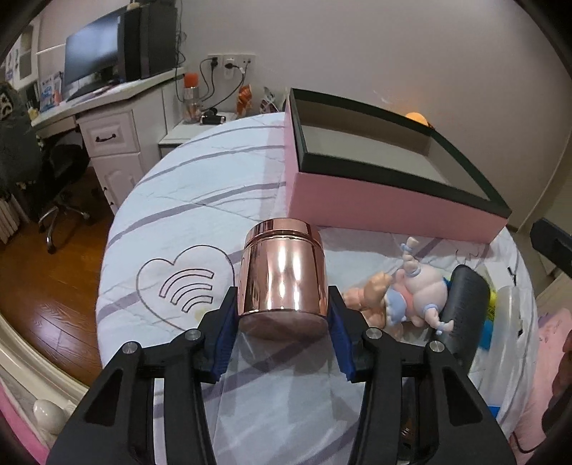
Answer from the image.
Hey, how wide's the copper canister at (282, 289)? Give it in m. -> around 0.041 metres
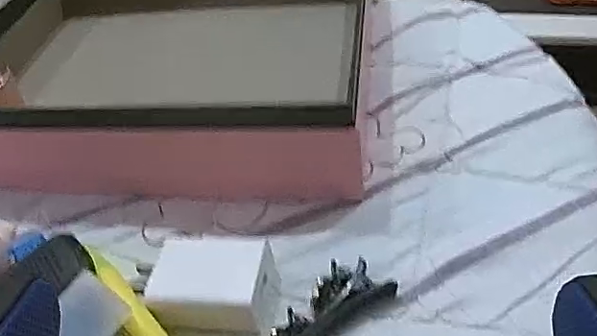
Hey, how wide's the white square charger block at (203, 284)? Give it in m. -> around 0.058 metres
